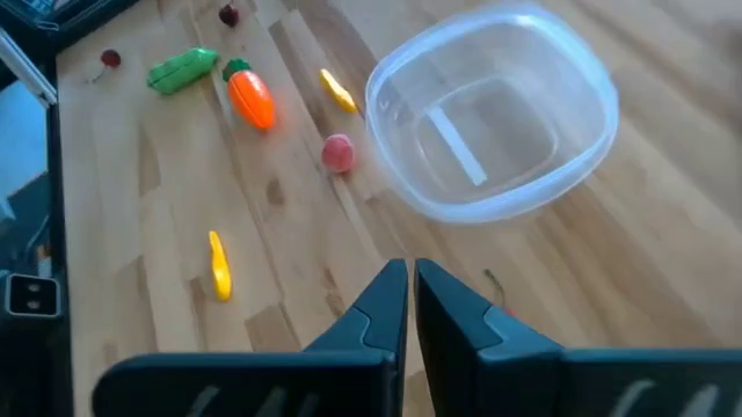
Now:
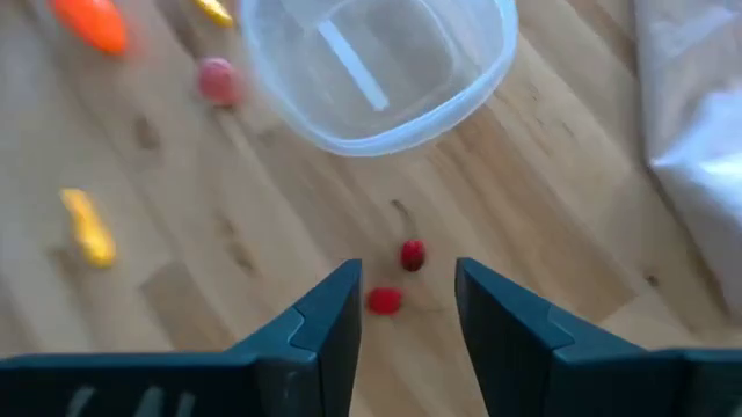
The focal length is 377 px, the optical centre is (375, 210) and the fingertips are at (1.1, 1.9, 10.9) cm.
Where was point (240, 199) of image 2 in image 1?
[342, 255]
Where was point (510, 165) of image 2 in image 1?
[611, 244]
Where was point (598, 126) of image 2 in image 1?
[717, 211]
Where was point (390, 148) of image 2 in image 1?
[485, 217]
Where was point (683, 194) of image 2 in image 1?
out of view
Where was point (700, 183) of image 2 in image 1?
out of view
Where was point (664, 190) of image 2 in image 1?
out of view
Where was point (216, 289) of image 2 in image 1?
[309, 333]
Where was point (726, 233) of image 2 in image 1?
out of view
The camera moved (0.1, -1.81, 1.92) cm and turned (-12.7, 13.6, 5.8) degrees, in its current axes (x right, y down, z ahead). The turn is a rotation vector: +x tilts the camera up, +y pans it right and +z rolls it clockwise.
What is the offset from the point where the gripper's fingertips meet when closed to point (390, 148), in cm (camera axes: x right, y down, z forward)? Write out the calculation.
In image 1: (485, 217)
Lens distortion: small
Without the rotation = (485, 217) rotated by (12.7, -13.6, -5.8) degrees = (390, 127)
Disparity in y = 127 − 148 = -21 px
Pixels from centre = 127 − 210 = -83 px
Depth = (focal length × move down − pixels from centre × move ahead) / disparity = (377 × (-1.81) − (-83) × 1.92) / (-21) = (-682.37 − (-159.36)) / (-21) = -523.01 / (-21) = 24.9 cm
Right of the camera = (x − centre x) × depth / focal length = (390 − 375) × 24.9 / 377 = 1.0 cm
Down from the camera = (y − centre y) × depth / focal length = (148 − 210) × 24.9 / 377 = -4.1 cm
From the fingertips = (right, down, depth) − fingertips = (1.0, -4.1, 24.9) − (1.1, 1.9, 10.9) = (-0.1, -6.0, 14.0) cm
Would the fingertips close on that exact spot? no
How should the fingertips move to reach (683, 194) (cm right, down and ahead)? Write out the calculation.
In image 1: out of view, so can't triangulate
Estimated depth ≈ 25.6 cm
Right of the camera ≈ 21.2 cm
Down from the camera ≈ -1.2 cm
From the fingertips = (right, down, depth) − fingertips = (21.2, -1.2, 25.6) − (1.1, 1.9, 10.9) = (20.1, -3.1, 14.7) cm
Would the fingertips close on that exact spot? no
